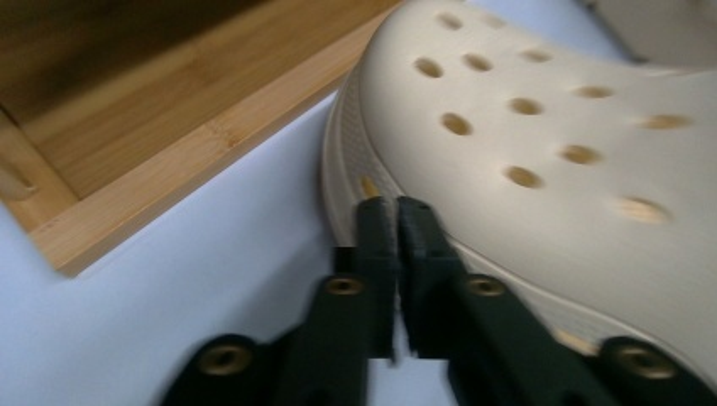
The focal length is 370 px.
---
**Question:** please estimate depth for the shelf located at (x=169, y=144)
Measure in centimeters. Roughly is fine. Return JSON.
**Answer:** {"answer_cm": 16}

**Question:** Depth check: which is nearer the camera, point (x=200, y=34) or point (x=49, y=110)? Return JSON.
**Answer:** {"answer": "point (x=49, y=110)"}

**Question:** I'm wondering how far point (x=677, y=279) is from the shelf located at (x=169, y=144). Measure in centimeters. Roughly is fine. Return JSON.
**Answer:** {"answer_cm": 19}

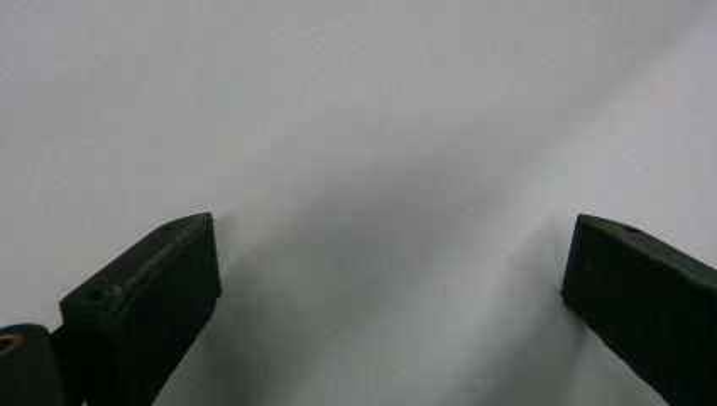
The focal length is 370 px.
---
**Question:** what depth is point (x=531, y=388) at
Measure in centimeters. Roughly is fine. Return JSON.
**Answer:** {"answer_cm": 9}

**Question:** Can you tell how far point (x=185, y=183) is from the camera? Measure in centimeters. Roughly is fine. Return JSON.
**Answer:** {"answer_cm": 12}

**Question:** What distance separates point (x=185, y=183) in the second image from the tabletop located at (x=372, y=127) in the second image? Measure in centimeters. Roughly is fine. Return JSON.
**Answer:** {"answer_cm": 6}

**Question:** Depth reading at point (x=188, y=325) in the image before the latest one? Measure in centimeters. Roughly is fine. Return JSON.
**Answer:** {"answer_cm": 13}

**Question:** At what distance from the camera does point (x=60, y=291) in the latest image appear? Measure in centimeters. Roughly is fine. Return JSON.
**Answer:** {"answer_cm": 10}

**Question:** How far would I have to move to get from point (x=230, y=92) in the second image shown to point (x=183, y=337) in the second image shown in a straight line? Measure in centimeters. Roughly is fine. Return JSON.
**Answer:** {"answer_cm": 9}

